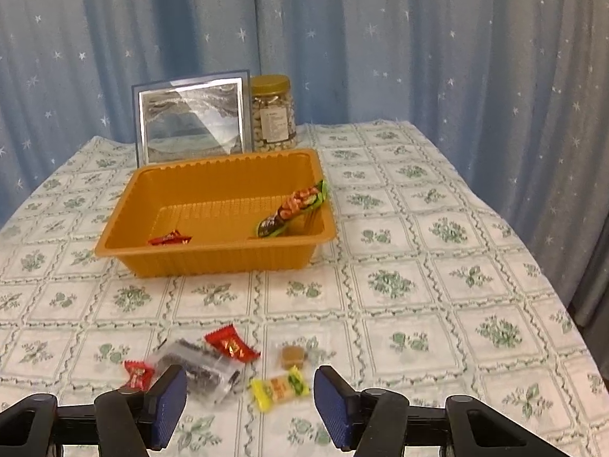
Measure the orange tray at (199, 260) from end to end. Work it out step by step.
Physical span ~ 27.3 cm
Opposite edges: (107, 221), (330, 206)
Apparent span = sqrt((330 - 107)**2 + (221 - 206)**2) = 224 px
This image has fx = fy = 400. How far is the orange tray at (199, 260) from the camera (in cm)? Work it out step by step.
Depth = focal length * physical span / apparent span = 400 * 27.3 / 224 = 48.8 cm
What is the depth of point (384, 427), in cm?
7.7
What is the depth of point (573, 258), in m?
1.036
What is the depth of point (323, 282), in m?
0.440
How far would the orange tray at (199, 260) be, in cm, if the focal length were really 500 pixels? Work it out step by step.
Depth = focal length * physical span / apparent span = 500 * 27.3 / 224 = 60.9 cm
